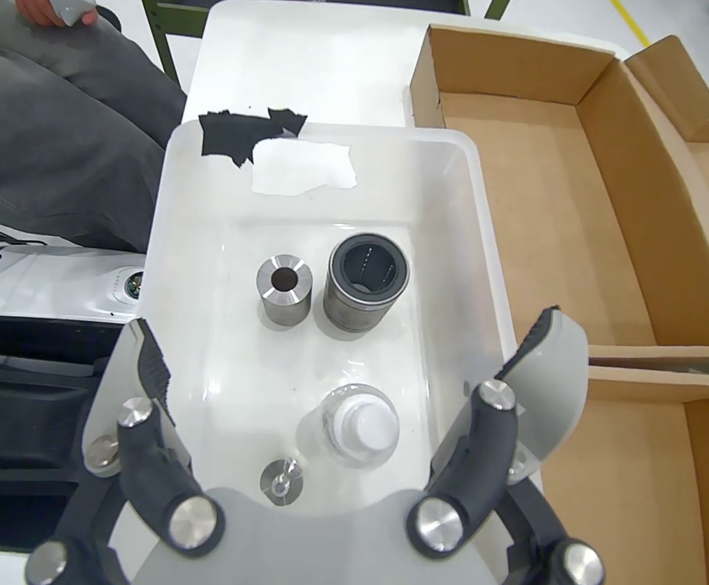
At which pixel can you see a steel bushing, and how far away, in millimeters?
[286, 287], 230 millimeters

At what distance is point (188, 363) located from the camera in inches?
9.31

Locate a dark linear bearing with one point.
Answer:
(365, 287)

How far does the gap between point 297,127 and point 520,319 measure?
0.761ft

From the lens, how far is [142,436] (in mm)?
72

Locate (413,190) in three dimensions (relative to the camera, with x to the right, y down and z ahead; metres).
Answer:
(0.045, -0.081, 0.264)

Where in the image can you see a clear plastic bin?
(481, 222)

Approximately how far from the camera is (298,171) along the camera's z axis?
0.780 ft

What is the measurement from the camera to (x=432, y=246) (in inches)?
10.68

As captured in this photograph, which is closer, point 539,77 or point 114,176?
point 539,77

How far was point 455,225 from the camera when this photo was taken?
23.1cm

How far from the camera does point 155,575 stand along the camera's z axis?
0.155 ft

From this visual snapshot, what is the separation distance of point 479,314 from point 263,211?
0.630 ft

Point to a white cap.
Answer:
[362, 425]

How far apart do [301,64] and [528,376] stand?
0.418 m

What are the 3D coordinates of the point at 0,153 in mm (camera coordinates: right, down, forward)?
(-440, -174, 352)

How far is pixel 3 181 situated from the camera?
0.373 m

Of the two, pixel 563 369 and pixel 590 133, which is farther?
pixel 590 133

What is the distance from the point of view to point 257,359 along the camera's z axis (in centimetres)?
24.7

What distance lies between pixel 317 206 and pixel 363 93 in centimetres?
18.0

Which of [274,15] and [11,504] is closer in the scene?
[274,15]
